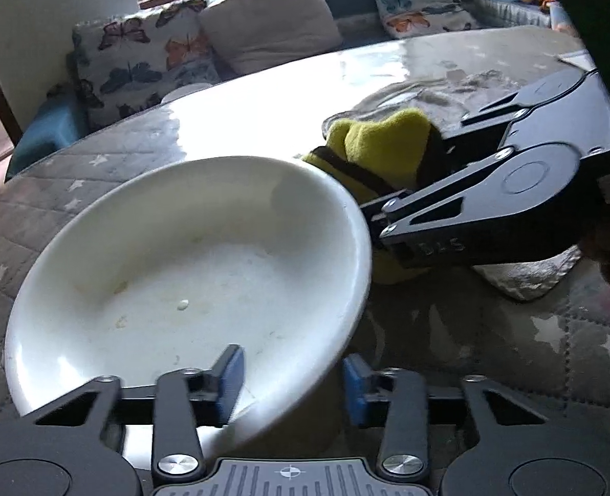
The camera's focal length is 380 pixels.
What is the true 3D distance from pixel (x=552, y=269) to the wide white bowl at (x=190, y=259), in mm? About 234 millimeters.
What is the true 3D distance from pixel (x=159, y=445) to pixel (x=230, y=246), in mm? About 191 millimeters.
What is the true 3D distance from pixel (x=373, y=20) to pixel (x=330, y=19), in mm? About 312 millimeters.
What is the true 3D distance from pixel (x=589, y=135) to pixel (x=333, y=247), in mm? About 136 millimeters.
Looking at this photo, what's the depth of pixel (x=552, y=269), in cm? The camera is 19.8 centimeters from pixel (x=552, y=269).
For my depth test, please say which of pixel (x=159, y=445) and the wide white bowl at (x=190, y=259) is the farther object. the wide white bowl at (x=190, y=259)
